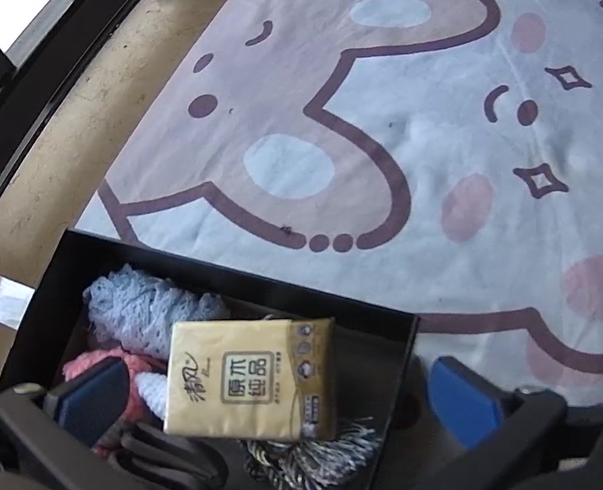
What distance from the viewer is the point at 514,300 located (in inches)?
10.19

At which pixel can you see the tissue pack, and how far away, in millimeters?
(254, 378), 205 millimeters

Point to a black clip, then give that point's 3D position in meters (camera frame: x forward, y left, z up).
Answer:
(166, 452), at (0.219, 0.064, -0.099)

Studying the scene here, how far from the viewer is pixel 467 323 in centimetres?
25.8

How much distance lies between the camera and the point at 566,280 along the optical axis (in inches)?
10.15

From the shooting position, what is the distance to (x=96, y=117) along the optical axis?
1.512 feet

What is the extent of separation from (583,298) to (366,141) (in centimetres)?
16.9

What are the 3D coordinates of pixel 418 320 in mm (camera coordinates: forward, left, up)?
(198, -47, -31)

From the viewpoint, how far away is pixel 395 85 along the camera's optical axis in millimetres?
339

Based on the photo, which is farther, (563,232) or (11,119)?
(11,119)

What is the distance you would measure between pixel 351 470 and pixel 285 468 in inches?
1.36

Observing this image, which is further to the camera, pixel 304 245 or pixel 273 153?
pixel 273 153

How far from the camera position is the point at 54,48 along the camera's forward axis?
1.231 ft

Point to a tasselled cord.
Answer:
(314, 459)

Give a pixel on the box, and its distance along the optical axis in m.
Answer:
[58, 297], 0.258 m

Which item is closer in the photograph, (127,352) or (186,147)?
(127,352)

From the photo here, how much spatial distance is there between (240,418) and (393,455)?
8.9 cm

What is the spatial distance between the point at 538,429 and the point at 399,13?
0.371 meters

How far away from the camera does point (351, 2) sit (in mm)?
387

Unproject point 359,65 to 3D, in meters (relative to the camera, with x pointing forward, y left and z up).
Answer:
(0.354, -0.044, 0.133)

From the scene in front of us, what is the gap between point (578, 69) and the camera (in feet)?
1.053
